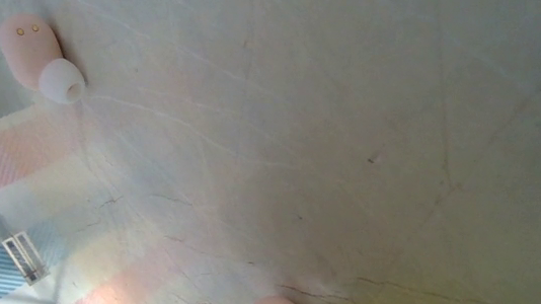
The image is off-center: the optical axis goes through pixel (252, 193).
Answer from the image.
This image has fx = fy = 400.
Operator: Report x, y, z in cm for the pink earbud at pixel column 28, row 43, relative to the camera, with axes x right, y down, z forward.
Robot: (-6.2, -4.2, 11.0)
